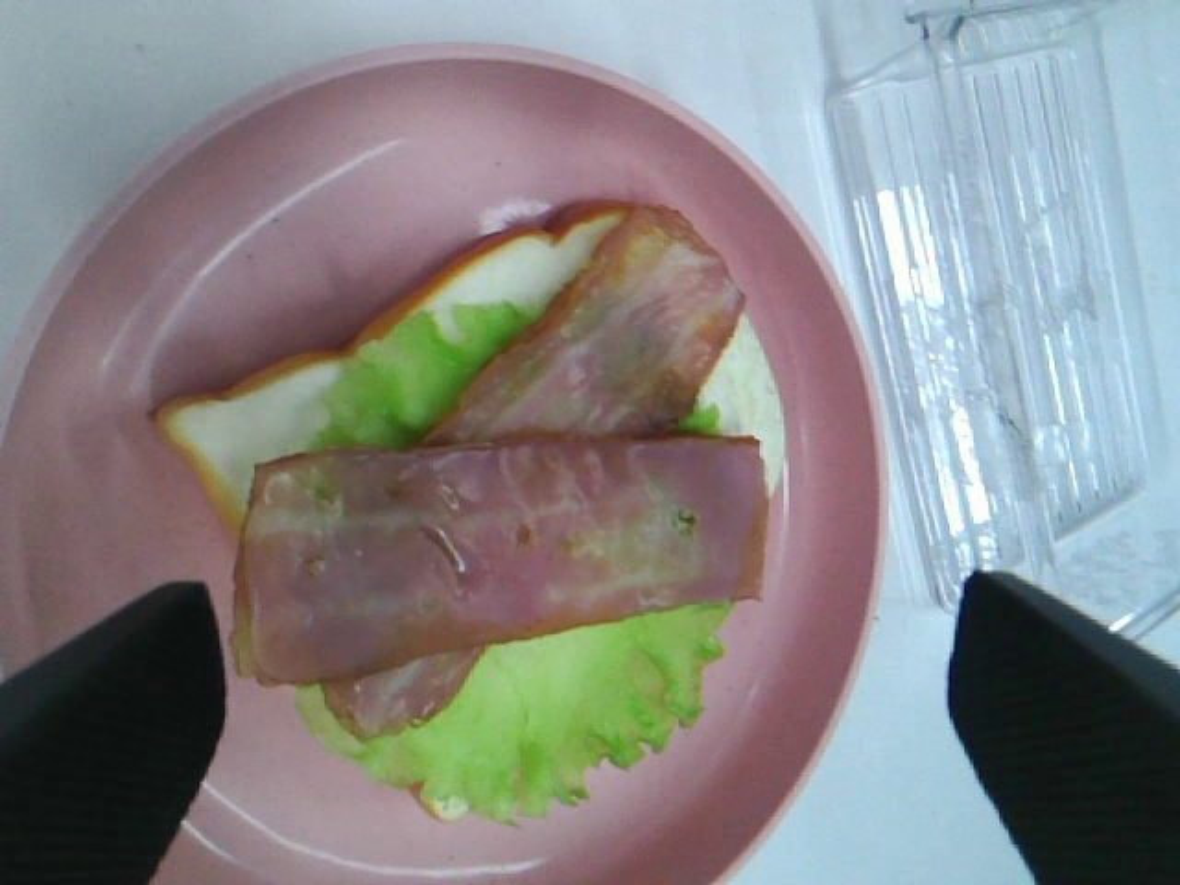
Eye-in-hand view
[request] Working up from the photo's lower edge, would the bacon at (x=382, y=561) be met sooner than the lettuce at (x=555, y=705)?
[reply] no
[request] Suppose the lens faces south horizontally: is the bacon more to the west or east of the image centre?
[reply] east
[request] If this photo were rotated 90 degrees clockwise, would the bacon end up nearer the bottom or top?
[reply] top
[request] Where should a robot be, right or left of the plate at (x=281, y=225), to pull it away from the side edge of the picture it's nearest?
[reply] right
[request] If the robot shifts sideways to the camera's right, does it go toward or away from the plate at (x=281, y=225)?
[reply] away from
